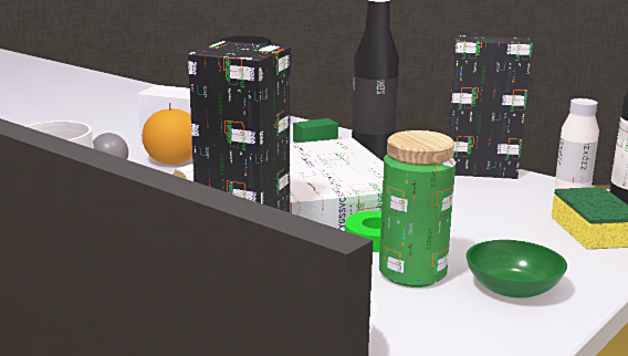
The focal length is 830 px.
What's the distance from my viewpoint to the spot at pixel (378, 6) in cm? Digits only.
108

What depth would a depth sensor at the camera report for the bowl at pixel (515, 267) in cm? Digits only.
81

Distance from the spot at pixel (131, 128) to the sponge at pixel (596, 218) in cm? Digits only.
72

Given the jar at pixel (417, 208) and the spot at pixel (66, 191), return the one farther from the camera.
jar at pixel (417, 208)

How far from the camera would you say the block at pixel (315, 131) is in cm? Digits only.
119

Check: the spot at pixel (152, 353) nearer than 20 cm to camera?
Nope.

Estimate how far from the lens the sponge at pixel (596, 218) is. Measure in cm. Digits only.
86

